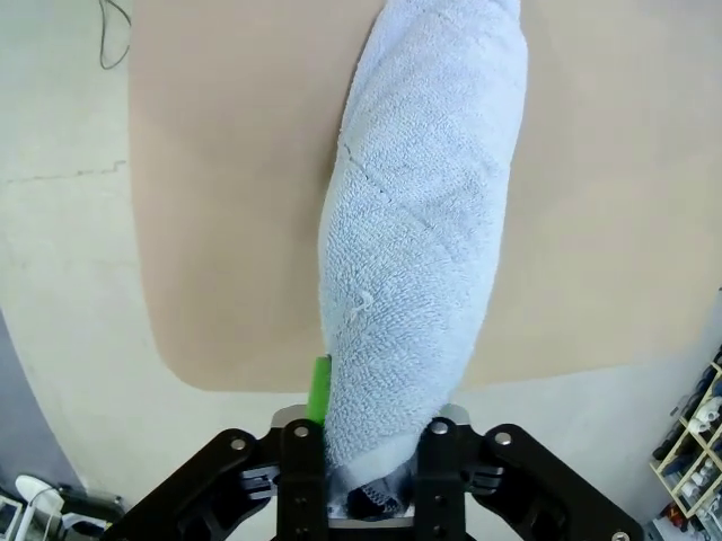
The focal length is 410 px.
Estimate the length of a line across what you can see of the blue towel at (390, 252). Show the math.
True size ≈ 6.4 cm
Endpoints: (320, 241), (497, 269)
Size in the image = √((497 − 320)² + (269 − 241)²) = 179 px
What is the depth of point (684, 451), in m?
2.120
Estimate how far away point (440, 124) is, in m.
0.147
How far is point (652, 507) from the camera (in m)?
2.898
